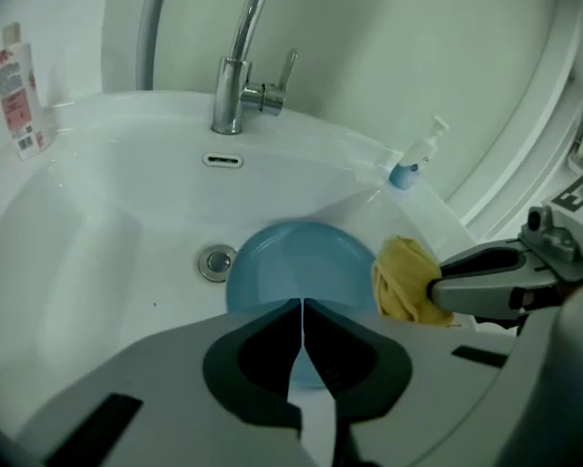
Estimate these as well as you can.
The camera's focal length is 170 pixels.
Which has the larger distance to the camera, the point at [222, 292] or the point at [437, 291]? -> the point at [222, 292]
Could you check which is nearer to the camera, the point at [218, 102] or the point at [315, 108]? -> the point at [218, 102]
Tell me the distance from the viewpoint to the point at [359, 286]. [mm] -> 278mm
